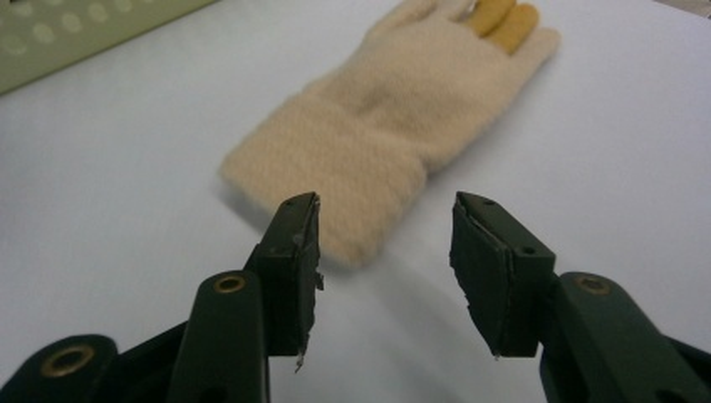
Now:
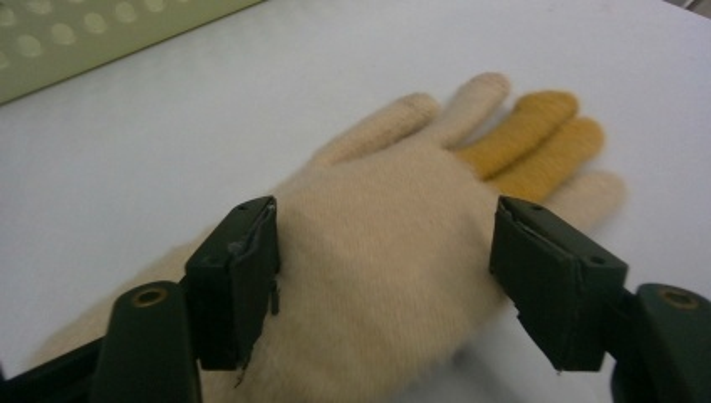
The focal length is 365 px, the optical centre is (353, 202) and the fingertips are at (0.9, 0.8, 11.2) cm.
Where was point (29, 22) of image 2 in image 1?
[43, 12]
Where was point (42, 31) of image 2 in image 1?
[54, 19]
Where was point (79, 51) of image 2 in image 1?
[84, 37]
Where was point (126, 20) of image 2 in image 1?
[122, 11]
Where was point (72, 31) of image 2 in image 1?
[79, 19]
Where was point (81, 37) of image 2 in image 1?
[86, 25]
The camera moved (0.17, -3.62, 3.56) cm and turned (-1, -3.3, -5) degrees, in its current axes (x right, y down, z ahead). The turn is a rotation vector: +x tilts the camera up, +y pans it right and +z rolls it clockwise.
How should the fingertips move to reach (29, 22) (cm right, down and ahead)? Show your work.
In image 1: (43, 12)
Lens distortion: small
With the camera's turn undone = (43, 12) rotated by (1, 3.3, 5) degrees = (92, -12)
Parallax in x = 92 - 29 = 63 px
Pixels from centre = 92 - 353 = -261 px
Depth = (focal length * move right - pixels from centre * move ahead) / parallax = (365 * 0.17 - (-261) * 3.56) / 63 = (62.05 - (-929.16)) / 63 = 991.21 / 63 = 15.7 cm
Right of the camera ≈ -14.1 cm
Down from the camera ≈ -7.8 cm
From the fingertips = (right, down, depth) - fingertips = (-14.1, -7.8, 15.7) - (0.9, 0.8, 11.2) = (-15.0, -8.6, 4.5) cm
If I closed now, would that point be between the fingertips? no
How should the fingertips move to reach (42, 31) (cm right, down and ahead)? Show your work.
In image 1: (54, 19)
Lens distortion: small
With the camera's turn undone = (54, 19) rotated by (1, 3.3, 5) degrees = (101, -5)
Parallax in x = 101 - 42 = 59 px
Pixels from centre = 101 - 353 = -252 px
Depth = (focal length * move right - pixels from centre * move ahead) / parallax = (365 * 0.17 - (-252) * 3.56) / 59 = (62.05 - (-897.12)) / 59 = 959.17 / 59 = 16.3 cm
Right of the camera = (x - centre x) * depth / focal length = (42 - 353) * 16.3 / 365 = -13.9 cm
Down from the camera = (y - centre y) * depth / focal length = (31 - 202) * 16.3 / 365 = -7.6 cm
From the fingertips = (right, down, depth) - fingertips = (-13.9, -7.6, 16.3) - (0.9, 0.8, 11.2) = (-14.8, -8.4, 5.1) cm
If I closed now, would that point be between the fingertips? no
